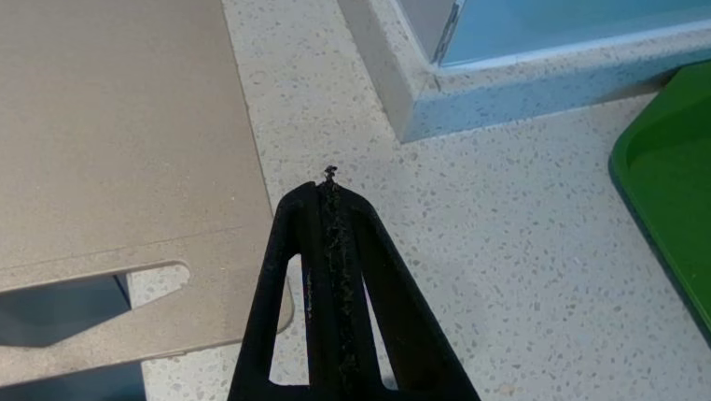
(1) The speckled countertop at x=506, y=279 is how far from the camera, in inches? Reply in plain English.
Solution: Depth: 13.1 inches.
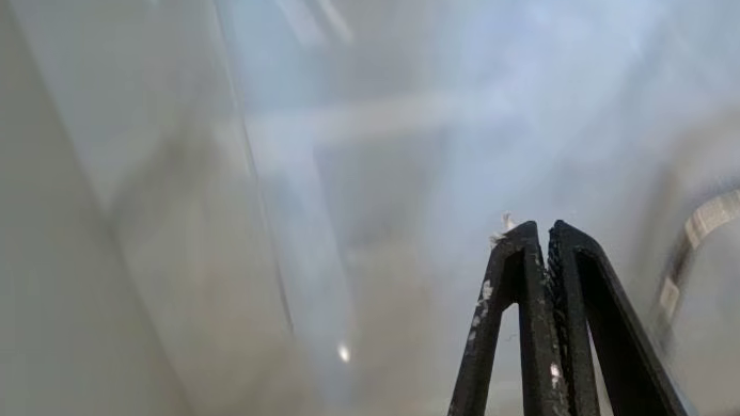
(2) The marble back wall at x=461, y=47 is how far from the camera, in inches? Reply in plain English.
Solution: Depth: 19.9 inches.
